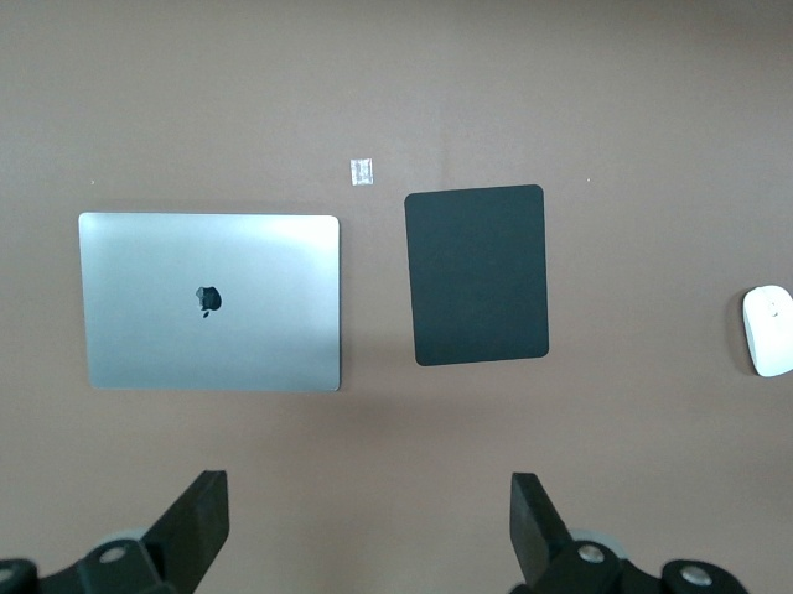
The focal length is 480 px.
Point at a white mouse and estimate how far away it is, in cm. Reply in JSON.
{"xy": [766, 303], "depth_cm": 56.5}
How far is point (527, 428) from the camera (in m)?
0.599
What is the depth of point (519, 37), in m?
0.539
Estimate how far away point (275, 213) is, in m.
0.564
